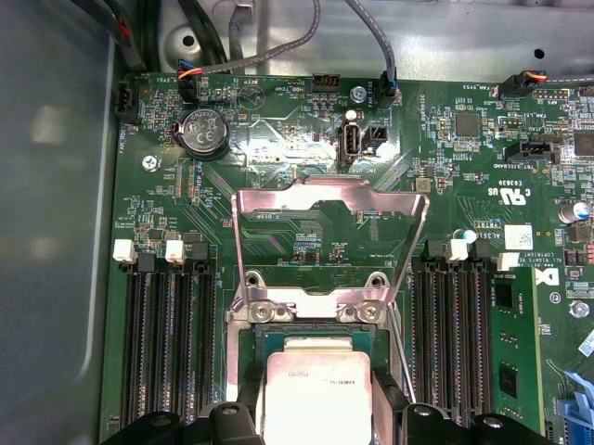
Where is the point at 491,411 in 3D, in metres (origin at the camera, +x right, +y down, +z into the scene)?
(0.083, 0.079, 0.155)

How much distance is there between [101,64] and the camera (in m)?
0.156

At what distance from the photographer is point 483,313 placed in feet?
0.520

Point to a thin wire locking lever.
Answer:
[400, 347]

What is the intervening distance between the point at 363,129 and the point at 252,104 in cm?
5.3

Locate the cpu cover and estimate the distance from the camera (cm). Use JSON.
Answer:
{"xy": [278, 197], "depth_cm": 11.3}

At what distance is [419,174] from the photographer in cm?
17.0

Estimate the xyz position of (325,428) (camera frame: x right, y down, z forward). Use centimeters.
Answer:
(1.1, 7.9, 14.3)

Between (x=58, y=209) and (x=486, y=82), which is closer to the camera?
(x=58, y=209)

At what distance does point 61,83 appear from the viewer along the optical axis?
0.129 metres

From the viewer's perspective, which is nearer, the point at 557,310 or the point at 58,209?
the point at 58,209

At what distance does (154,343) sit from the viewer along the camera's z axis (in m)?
0.156

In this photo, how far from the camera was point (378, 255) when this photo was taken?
16.5cm

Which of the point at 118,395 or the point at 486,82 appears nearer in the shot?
the point at 118,395

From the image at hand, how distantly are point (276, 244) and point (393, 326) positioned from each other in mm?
63

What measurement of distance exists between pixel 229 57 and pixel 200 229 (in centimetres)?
9.4

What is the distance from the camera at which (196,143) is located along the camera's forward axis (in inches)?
6.41

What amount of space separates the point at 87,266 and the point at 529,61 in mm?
237

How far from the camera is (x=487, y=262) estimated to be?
0.156 m
